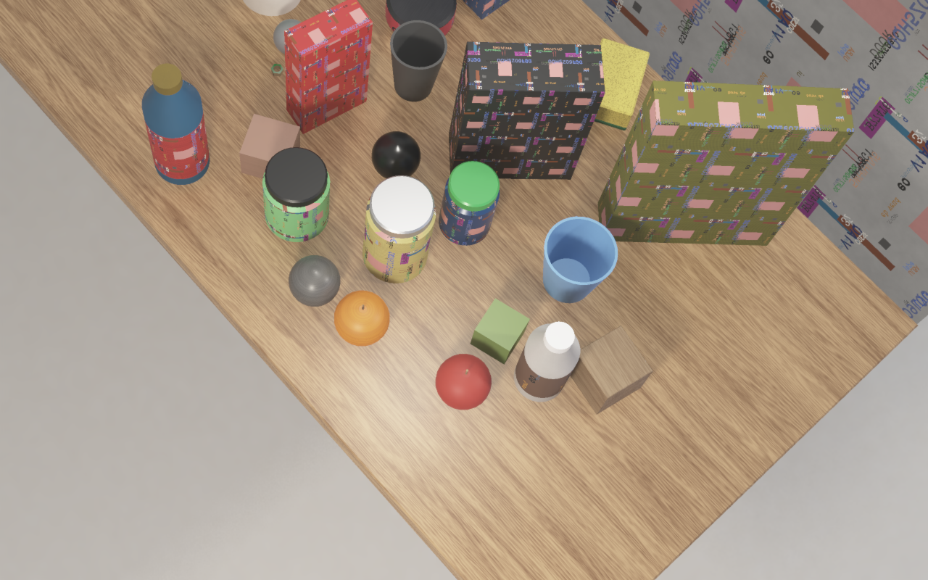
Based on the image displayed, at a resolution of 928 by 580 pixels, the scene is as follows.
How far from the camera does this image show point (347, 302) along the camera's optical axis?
145.8cm

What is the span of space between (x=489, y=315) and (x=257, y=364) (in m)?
0.778

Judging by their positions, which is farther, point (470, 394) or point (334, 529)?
point (334, 529)

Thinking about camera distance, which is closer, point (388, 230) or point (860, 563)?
point (388, 230)

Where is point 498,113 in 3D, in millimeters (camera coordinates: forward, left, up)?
(1446, -37, 188)

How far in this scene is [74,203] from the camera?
2232 millimetres

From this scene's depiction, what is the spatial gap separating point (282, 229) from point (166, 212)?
5.46 inches

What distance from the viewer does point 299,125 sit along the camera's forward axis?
5.172 feet

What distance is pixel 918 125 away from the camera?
5.649ft

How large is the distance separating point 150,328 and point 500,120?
0.920 metres

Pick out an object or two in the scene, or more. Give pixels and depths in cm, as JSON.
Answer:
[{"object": "bottle", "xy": [547, 362], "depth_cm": 139.7}]

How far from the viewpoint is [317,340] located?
1492 mm

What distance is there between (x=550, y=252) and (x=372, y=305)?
21.4 cm

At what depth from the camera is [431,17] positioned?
1.624 m

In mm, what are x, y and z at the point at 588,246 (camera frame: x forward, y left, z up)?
(1525, -140, 49)

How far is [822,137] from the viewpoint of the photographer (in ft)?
4.425

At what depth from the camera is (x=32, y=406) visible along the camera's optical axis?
2.098 metres

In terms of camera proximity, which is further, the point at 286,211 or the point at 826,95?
the point at 286,211
